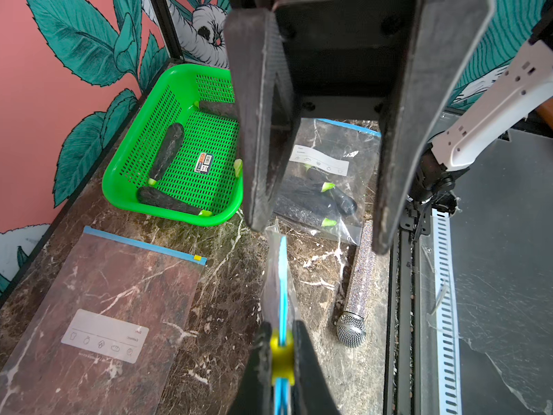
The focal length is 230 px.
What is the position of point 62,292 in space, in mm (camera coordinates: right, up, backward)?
(-410, -152, -462)

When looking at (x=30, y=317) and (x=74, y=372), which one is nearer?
(x=74, y=372)

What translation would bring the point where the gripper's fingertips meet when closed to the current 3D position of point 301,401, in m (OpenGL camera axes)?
(0.003, 0.002, 0.036)

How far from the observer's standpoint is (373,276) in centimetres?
48.2

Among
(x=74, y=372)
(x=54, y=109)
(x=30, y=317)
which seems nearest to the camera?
(x=74, y=372)

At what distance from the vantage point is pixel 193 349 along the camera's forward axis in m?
0.43

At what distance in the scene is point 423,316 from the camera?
0.45m

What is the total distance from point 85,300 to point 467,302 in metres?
0.75

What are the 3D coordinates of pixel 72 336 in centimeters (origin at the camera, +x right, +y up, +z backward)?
(-36.5, -21.6, -43.4)

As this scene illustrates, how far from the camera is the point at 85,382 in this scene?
408 mm

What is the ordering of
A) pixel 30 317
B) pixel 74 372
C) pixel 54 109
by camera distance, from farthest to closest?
pixel 54 109
pixel 30 317
pixel 74 372

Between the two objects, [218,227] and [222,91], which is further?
[222,91]

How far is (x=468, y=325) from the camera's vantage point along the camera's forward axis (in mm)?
445

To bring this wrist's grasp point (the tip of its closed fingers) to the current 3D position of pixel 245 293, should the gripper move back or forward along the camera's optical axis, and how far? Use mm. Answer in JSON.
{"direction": "forward", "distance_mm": 370}

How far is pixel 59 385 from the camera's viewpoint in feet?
1.33

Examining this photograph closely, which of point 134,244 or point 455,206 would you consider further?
point 455,206

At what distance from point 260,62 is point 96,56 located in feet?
2.25

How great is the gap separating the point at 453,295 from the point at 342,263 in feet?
0.76

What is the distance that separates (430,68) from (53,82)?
68.0cm

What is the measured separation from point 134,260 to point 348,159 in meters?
0.52

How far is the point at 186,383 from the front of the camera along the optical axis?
0.41 m

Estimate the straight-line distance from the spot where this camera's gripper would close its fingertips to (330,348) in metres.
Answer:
0.40

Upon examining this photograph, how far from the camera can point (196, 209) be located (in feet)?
1.64

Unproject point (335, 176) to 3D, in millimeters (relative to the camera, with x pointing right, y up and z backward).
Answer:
(137, 67, -532)

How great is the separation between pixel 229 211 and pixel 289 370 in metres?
0.37

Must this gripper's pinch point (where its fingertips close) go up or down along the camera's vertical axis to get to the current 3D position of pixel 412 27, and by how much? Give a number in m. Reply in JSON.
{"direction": "up", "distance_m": 0.100}

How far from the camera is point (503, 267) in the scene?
0.49 meters
